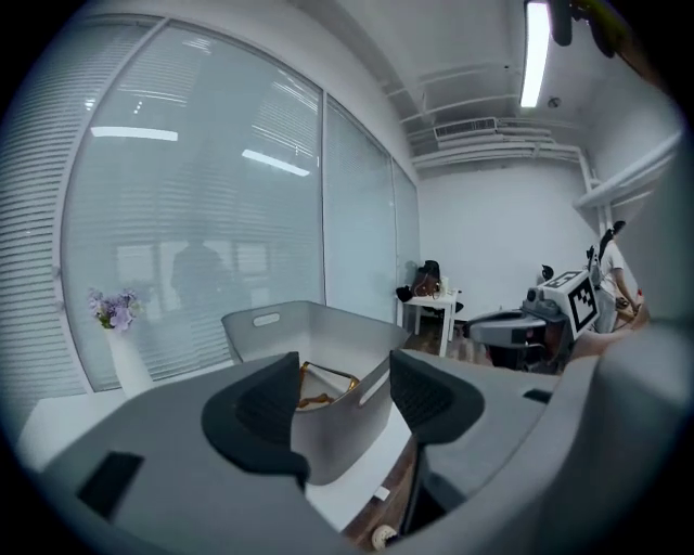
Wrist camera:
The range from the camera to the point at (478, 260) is 2.30m.
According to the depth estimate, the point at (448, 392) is 0.05m from the camera.
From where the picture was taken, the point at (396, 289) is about 1.80m away.
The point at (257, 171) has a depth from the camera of 0.58m.
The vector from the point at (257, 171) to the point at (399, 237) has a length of 1.65m.
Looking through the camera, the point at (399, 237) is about 1.88m away.
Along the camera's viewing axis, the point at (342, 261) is 1.04m out.
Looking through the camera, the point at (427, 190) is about 2.68m away.
